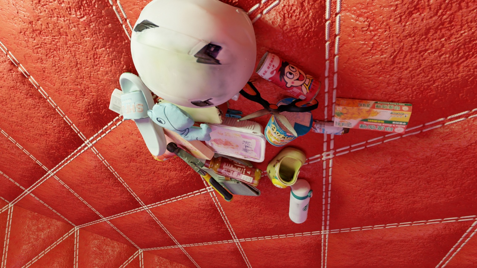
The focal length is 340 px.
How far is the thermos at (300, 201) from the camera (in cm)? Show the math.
Opposite edges: (302, 179), (298, 223)
Physical size parallel to the image plane ≈ 15.1 cm
Size in the image = √((302 − 298)² + (223 − 179)²) = 44 px
Distance = focal length × physical size / size in the image = 340 × 15.1 / 44 = 116.7 cm
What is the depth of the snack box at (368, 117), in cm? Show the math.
Opposite edges: (334, 112), (409, 119)
Physical size parallel to the image plane ≈ 17.0 cm
Size in the image = √((409 − 334)² + (119 − 112)²) = 75 px
Distance = focal length × physical size / size in the image = 340 × 17.0 / 75 = 77.1 cm
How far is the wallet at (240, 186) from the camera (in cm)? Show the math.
Opposite edges: (217, 180), (260, 194)
Physical size parallel to the image plane ≈ 15.3 cm
Size in the image = √((260 − 217)² + (194 − 180)²) = 45 px
Distance = focal length × physical size / size in the image = 340 × 15.3 / 45 = 115.6 cm
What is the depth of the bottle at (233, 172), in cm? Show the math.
Opposite edges: (205, 160), (260, 179)
Physical size parallel to the image plane ≈ 17.6 cm
Size in the image = √((260 − 205)² + (179 − 160)²) = 58 px
Distance = focal length × physical size / size in the image = 340 × 17.6 / 58 = 103.2 cm
